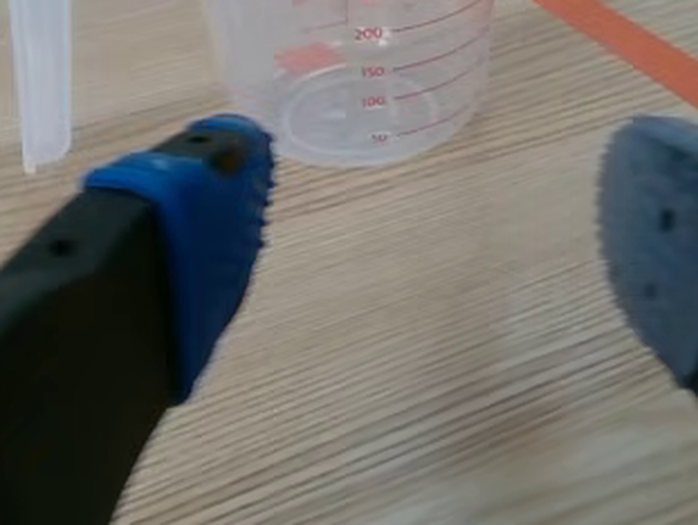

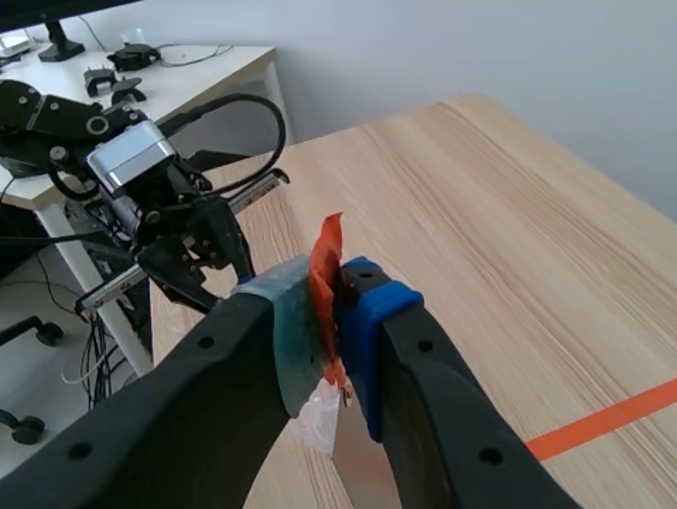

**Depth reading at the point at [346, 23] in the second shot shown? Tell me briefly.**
It's 49.3 inches away.

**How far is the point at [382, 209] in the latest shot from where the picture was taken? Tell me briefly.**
The camera is 29.4 inches from the point at [382, 209] in the latest shot.

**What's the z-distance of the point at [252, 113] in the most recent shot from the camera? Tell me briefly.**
60.7 inches from the camera.

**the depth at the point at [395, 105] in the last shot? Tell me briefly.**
Approximately 52.4 inches.

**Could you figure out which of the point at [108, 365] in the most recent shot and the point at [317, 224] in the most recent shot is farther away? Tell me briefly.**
The point at [108, 365] in the most recent shot is more distant.

